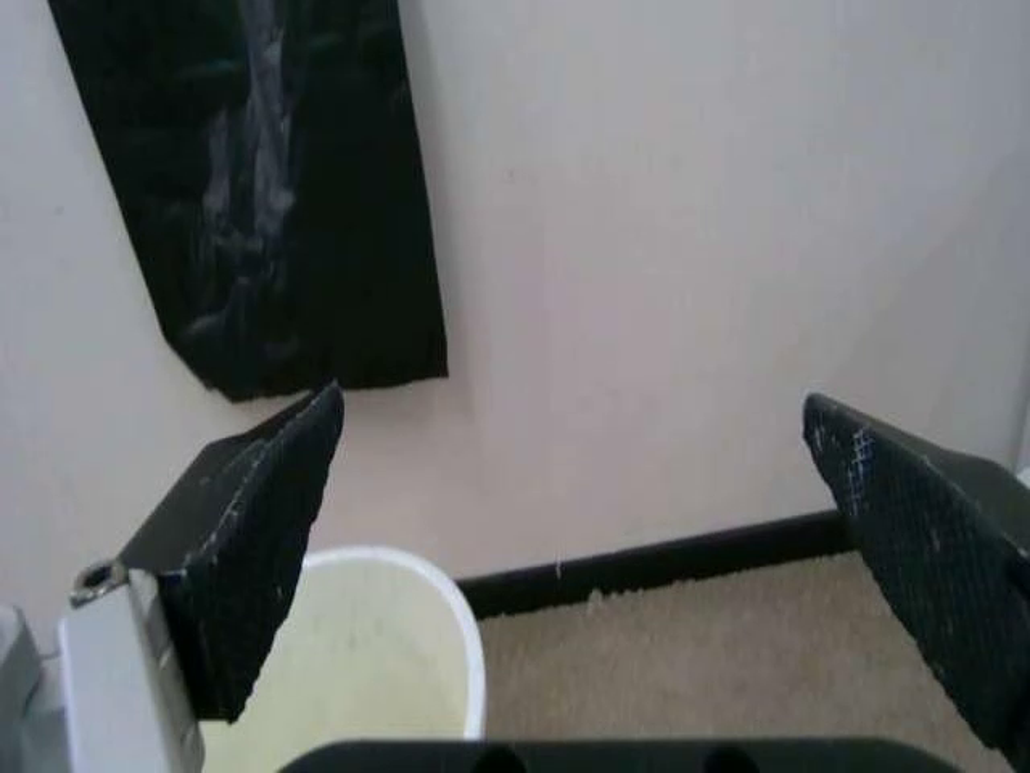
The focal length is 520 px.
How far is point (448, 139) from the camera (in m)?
0.551
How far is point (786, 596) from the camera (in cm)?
64.4
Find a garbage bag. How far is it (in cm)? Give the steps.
Position in the image: (251, 121)
Opposite edges: (121, 208), (420, 161)
Size in pixels = √((420 − 121)² + (208 − 161)²) = 303 px
Physical size ≈ 31.7 cm
Distance from the camera = focal length × physical size ÷ size in pixels = 520 × 31.7 ÷ 303 = 54.4 cm
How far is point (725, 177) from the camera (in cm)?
55.6
